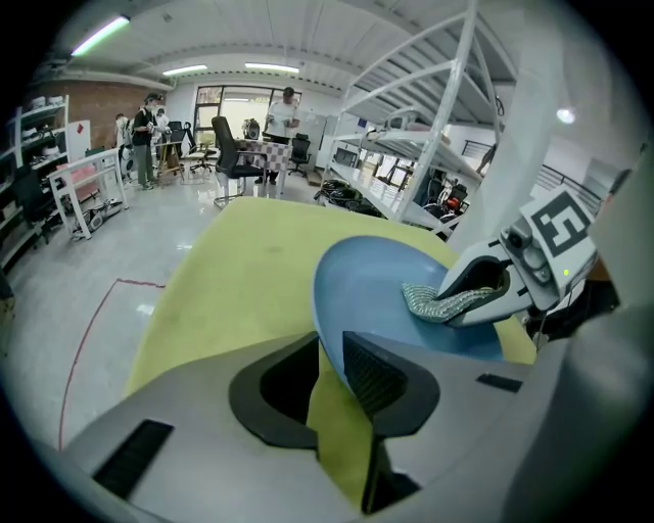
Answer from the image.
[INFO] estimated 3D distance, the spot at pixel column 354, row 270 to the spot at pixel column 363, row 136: 144.2cm
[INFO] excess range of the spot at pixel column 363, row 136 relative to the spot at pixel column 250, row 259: 92.0cm
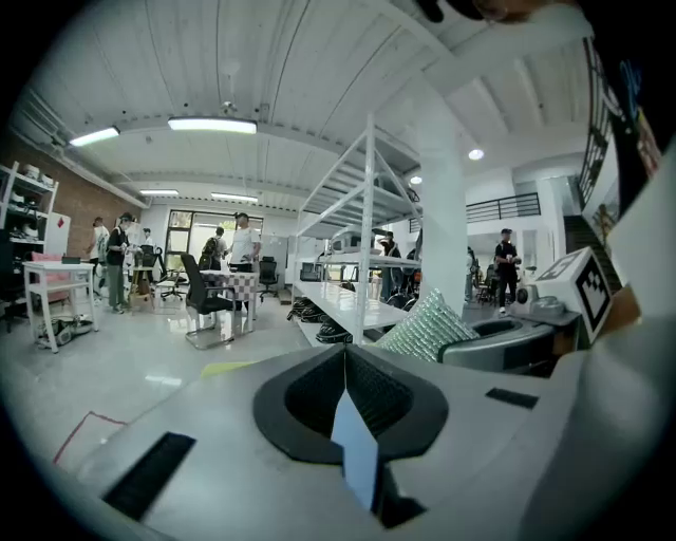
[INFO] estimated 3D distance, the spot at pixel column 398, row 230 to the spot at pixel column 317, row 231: 653.3cm
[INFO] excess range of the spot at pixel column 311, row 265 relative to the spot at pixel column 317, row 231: 370.5cm
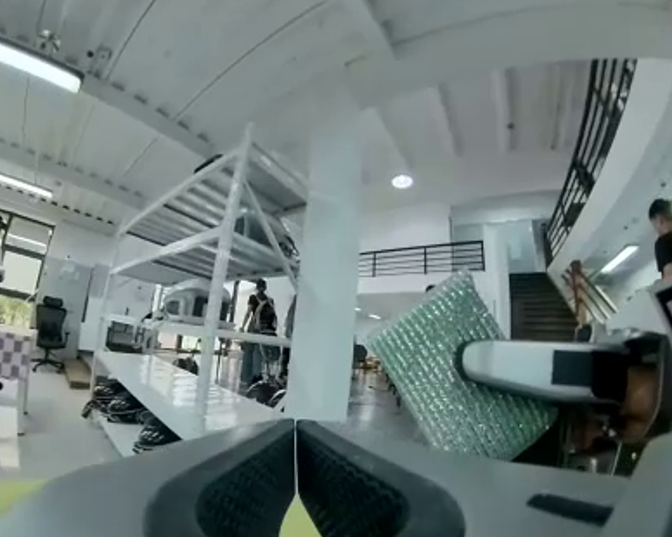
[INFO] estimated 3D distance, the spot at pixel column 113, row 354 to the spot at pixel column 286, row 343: 200.3cm
